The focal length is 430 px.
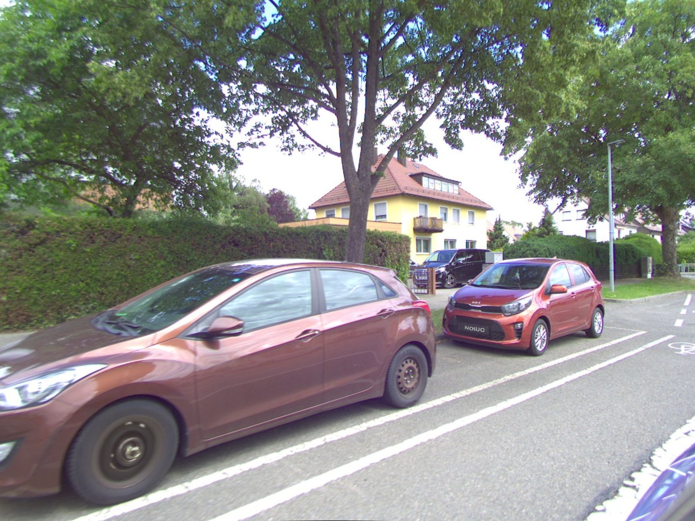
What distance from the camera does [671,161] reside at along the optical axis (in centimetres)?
2046

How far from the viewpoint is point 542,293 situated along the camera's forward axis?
275 inches

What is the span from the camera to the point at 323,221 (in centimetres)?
1232

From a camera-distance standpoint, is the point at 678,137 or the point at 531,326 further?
the point at 678,137

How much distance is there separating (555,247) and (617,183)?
3823 millimetres

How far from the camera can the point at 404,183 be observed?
3649 cm

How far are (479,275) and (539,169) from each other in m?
18.4

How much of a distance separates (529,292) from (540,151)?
60.5 feet

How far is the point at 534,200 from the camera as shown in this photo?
26.1m

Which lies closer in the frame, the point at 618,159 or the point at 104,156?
the point at 104,156

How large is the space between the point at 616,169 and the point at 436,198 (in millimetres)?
17686

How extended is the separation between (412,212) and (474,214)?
10817 mm

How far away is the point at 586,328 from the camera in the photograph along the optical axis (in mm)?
8227

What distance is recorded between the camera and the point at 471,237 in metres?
43.1

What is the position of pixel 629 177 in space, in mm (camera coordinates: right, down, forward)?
(12679, -3597, 19753)

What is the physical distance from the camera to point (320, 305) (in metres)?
4.39

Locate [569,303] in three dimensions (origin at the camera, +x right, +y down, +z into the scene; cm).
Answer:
(372, 69, 737)

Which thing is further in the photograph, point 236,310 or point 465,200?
point 465,200

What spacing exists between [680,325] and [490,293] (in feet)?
18.9

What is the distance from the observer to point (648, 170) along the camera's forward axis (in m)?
19.1

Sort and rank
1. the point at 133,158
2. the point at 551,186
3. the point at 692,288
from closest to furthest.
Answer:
1. the point at 133,158
2. the point at 692,288
3. the point at 551,186

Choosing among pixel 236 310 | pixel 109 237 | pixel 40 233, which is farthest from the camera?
pixel 109 237

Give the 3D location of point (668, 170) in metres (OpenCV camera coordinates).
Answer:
(13.67, -3.68, 18.74)
